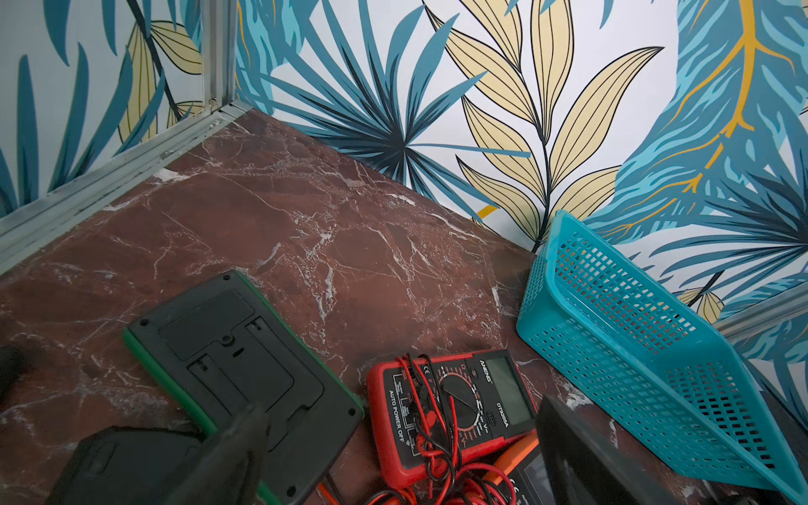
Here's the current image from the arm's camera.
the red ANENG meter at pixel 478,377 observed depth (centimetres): 29.6
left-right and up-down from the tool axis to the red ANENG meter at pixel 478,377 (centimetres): right 7.9, down 15.6
